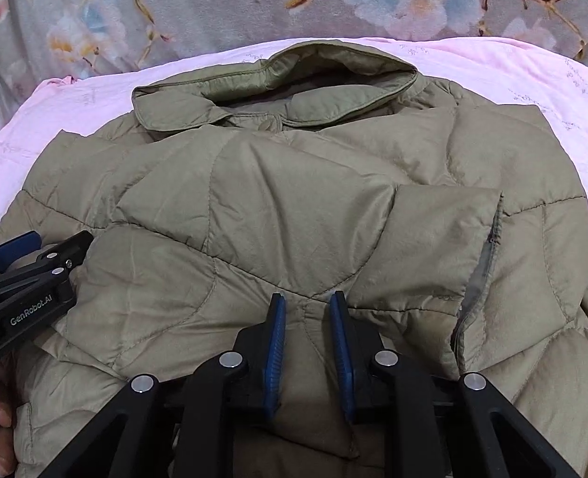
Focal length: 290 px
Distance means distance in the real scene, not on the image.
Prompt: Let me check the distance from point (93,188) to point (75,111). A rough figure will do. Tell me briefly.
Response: Just about 355 millimeters.

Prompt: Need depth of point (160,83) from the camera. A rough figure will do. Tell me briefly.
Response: 259 millimeters.

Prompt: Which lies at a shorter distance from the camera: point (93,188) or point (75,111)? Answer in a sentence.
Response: Point (93,188) is in front.

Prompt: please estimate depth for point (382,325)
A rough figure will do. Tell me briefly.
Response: Approximately 103 millimeters.

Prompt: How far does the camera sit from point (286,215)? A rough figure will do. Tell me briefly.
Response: 131 millimeters.

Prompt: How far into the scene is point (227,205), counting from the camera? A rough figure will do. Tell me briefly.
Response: Somewhere near 136 millimeters.

